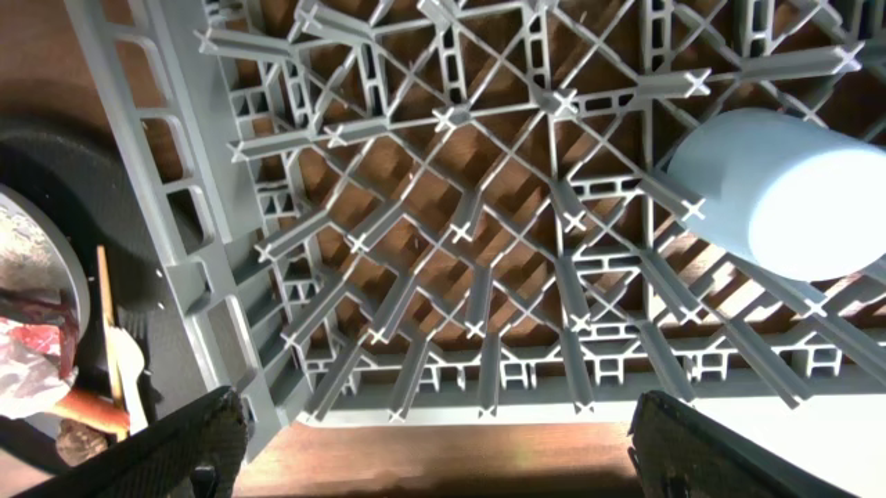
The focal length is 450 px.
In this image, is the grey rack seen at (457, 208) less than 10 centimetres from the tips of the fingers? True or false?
false
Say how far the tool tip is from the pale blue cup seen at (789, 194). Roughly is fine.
around 17 centimetres
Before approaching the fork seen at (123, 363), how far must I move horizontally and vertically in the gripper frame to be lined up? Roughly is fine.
28 centimetres to the left, 19 centimetres down
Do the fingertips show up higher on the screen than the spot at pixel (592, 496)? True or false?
true
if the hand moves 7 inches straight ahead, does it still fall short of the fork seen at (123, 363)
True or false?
true
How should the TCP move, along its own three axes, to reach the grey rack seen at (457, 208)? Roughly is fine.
1 centimetre to the right, 3 centimetres down, 20 centimetres forward
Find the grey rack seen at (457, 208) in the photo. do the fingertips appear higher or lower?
lower
